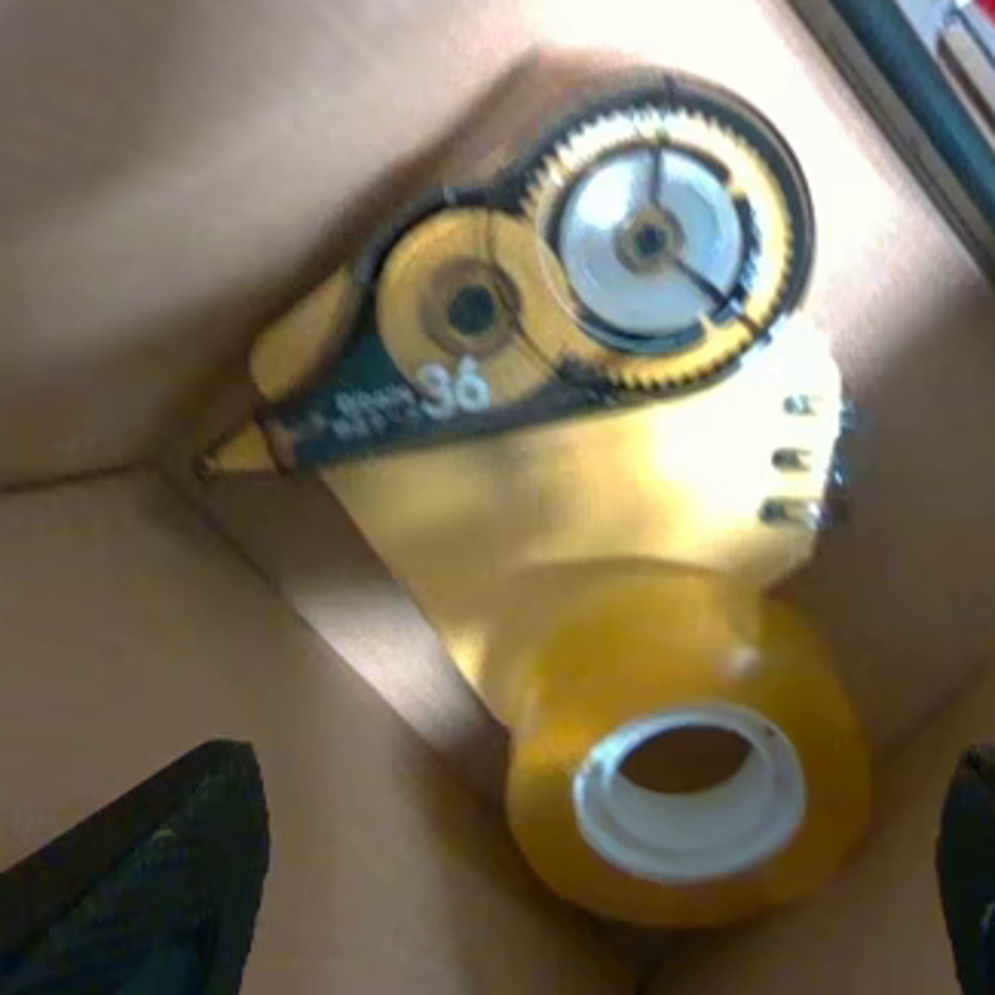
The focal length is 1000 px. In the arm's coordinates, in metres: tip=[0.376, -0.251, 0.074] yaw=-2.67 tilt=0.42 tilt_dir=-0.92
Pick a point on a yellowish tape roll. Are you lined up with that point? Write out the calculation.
Yellowish tape roll: at (687, 782)
Going straight down, the gripper lands at: (614, 665)
Offset right in the picture ≈ 0.011 m
Offset up in the picture ≈ -0.020 m
Picture right, in the arm's axes = (cos(yaw), sin(yaw)) = (cos(-2.67), sin(-2.67)) = (-0.891, -0.454)
Picture up, in the arm's axes = (-sin(yaw), cos(yaw)) = (0.454, -0.891)
Move = offset right × picture right + offset up × picture up = 0.011 × (-0.891, -0.454) + (-0.020) × (0.454, -0.891) = (-0.019, 0.013) m
Goal = tip + move = (0.376, -0.251) + (-0.019, 0.013) = (0.357, -0.238) m
Distance to move = √((-0.019)² + 0.013²) = 0.023 m
Lined up (within 0.02 m)? 0.023 ≥ 0.02, so no
